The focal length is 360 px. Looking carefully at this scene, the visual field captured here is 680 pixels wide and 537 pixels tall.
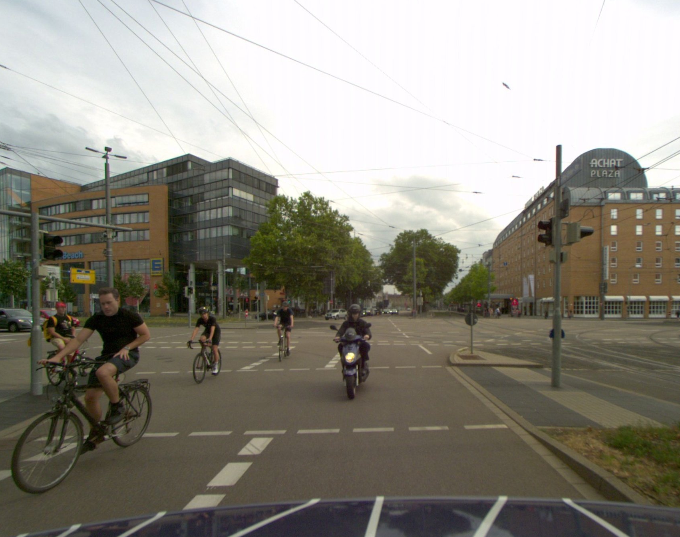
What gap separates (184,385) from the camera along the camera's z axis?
29.0 ft

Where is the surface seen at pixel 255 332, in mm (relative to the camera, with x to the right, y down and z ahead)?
(-5564, 4426, 24959)

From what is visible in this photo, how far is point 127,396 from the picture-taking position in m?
4.49

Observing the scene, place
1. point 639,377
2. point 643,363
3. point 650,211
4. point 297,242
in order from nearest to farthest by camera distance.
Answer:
1. point 639,377
2. point 643,363
3. point 297,242
4. point 650,211

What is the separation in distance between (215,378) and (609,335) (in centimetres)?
2191

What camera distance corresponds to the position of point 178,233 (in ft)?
238

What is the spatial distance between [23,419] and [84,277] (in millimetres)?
61591

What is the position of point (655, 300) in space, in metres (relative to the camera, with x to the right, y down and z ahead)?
(54.51, 5.25, 56.82)

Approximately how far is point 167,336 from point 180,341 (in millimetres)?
3258

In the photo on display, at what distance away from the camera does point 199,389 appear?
26.9 ft

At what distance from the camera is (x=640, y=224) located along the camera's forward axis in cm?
5804

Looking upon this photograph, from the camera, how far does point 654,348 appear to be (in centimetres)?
1334

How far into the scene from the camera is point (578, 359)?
10.8 meters

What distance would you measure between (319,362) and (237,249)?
56.1 m

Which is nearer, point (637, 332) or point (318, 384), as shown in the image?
point (318, 384)

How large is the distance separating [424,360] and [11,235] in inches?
3858

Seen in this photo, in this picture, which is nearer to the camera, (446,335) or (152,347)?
(152,347)

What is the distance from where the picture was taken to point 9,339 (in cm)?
2193

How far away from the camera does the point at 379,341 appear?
58.4ft

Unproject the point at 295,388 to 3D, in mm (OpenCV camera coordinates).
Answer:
(-960, 2645, 7887)

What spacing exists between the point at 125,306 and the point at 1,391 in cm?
7096

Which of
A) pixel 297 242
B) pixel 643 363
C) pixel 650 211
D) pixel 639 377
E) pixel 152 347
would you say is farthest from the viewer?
pixel 650 211

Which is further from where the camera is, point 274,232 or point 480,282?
point 480,282
